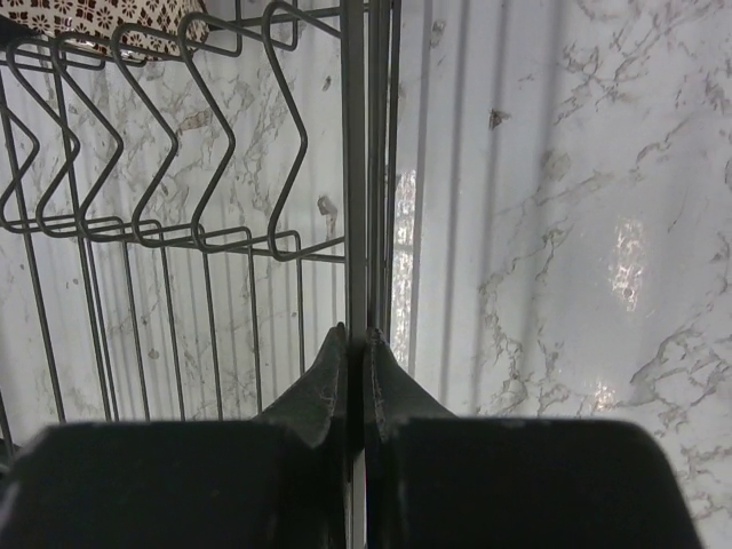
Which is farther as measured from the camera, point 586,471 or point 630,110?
point 630,110

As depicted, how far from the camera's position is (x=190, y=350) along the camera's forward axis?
30.2cm

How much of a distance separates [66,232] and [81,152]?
0.06 metres

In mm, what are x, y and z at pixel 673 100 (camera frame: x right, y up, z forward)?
(117, 67, 168)

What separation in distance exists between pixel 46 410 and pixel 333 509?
44.2cm

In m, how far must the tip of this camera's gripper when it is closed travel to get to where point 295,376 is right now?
0.14

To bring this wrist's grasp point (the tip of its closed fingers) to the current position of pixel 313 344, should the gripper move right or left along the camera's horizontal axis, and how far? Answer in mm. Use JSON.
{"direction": "left", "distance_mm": 27}

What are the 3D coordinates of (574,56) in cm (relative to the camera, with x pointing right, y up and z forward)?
(8.4, 8.8, 17.7)

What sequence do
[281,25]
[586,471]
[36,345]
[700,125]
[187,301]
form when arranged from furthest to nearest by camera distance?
[36,345], [187,301], [281,25], [700,125], [586,471]

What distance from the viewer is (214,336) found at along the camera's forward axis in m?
0.29

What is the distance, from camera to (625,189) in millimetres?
181

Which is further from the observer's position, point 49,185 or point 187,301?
point 49,185

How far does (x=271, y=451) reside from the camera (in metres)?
0.03

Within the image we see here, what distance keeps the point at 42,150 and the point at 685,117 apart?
0.38 metres

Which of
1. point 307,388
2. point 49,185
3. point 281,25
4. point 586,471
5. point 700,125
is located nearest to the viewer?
point 586,471

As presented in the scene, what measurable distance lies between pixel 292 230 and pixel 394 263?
0.06m

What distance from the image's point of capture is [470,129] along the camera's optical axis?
0.652 feet

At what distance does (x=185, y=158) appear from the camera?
26.5 cm

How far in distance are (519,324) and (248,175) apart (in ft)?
0.54

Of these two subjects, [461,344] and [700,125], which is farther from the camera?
[461,344]

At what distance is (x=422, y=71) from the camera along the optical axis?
201 millimetres

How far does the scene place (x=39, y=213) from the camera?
0.32 metres

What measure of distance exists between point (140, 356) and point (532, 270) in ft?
0.90

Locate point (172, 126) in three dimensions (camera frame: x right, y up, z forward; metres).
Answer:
(-0.114, 0.089, 0.264)

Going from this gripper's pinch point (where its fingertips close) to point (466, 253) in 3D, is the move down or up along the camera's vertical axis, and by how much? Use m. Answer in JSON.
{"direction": "up", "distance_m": 0.031}

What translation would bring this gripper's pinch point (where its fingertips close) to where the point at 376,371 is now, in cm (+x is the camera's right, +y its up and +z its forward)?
(0.5, -0.1, -4.6)

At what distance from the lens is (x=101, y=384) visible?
1.146 feet
